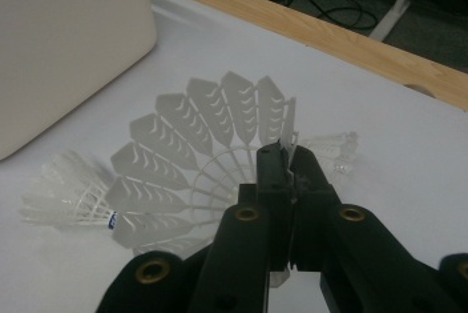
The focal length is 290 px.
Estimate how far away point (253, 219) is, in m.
0.071
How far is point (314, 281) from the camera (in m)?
0.223
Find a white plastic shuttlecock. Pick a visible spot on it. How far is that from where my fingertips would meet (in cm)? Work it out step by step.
Where the fingertips would meet: at (276, 169), depth ≈ 11.2 cm
White plastic shuttlecock: at (64, 201), depth ≈ 21.0 cm
Forward = object depth − fingertip depth = 21.0 − 11.2 = 9.8 cm
Right of the fingertips ≈ -14.7 cm
Down from the fingertips ≈ 2.9 cm
Distance = √(forward² + right² + down²) = √(9.8² + (-14.7)² + 2.9²) = 17.9 cm
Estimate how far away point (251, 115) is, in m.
0.168
